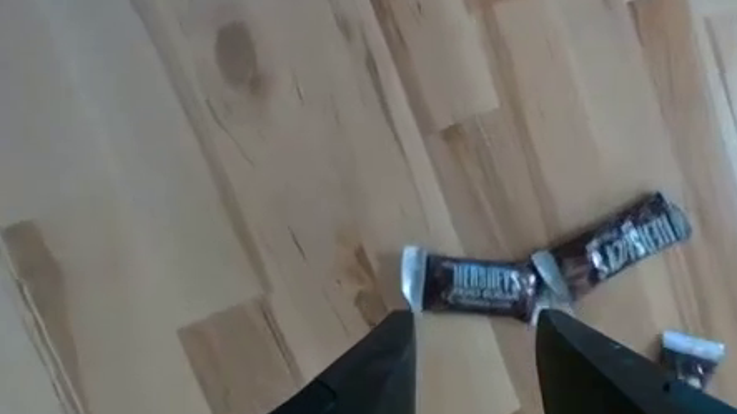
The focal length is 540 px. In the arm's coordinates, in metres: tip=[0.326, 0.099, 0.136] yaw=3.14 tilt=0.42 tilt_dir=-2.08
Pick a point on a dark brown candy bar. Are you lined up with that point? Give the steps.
Dark brown candy bar: pixel (646, 228)
Where the gripper would land: (390, 282)
Offset right in the picture: about 0.132 m
Offset up in the picture: about 0.025 m
Picture right, in the arm's axes = (cos(yaw), sin(yaw)) = (cos(3.14), sin(3.14)) = (-1.000, 0.002)
Picture up, in the arm's axes = (-sin(yaw), cos(yaw)) = (-0.002, -1.000)
Move = offset right * picture right + offset up * picture up = 0.132 * (-1.000, 0.002) + 0.025 * (-0.002, -1.000) = (-0.132, -0.025) m
New position = tip + move = (0.326, 0.099) + (-0.132, -0.025) = (0.194, 0.074) m
Distance to move = sqrt((-0.132)^2 + (-0.025)^2) = 0.134 m
Lined up (within 0.02 m)? 0.134 >= 0.02, so no
